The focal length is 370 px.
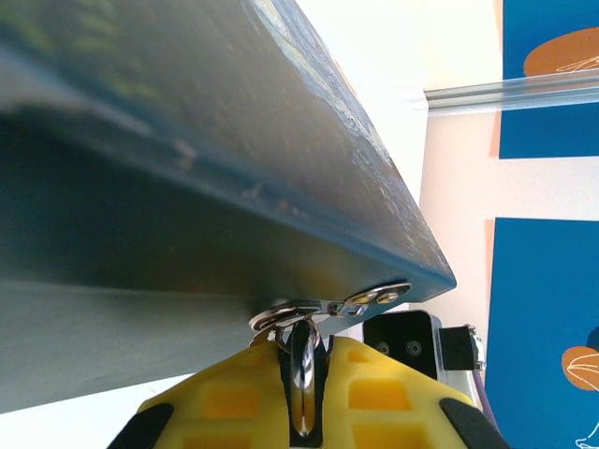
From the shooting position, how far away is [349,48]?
0.37 m

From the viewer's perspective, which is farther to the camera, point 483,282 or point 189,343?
point 483,282

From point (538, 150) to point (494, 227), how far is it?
160mm

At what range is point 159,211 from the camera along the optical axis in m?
0.04

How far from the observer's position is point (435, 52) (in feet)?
2.03

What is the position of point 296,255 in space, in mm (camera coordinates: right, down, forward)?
(-1, 5, 62)

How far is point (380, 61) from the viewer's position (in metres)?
0.45

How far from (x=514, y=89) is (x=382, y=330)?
651 millimetres

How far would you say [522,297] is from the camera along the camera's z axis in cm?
60.8

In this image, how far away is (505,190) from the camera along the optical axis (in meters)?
0.66

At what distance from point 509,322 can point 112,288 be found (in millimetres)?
689

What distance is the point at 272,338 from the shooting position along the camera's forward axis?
3.44 inches

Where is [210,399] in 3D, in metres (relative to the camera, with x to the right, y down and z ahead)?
(-0.016, 0.031, 0.064)

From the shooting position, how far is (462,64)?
2.095ft

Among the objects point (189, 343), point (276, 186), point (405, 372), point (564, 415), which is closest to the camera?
point (276, 186)

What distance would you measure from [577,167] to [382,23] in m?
0.43

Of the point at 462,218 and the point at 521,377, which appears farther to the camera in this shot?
the point at 462,218
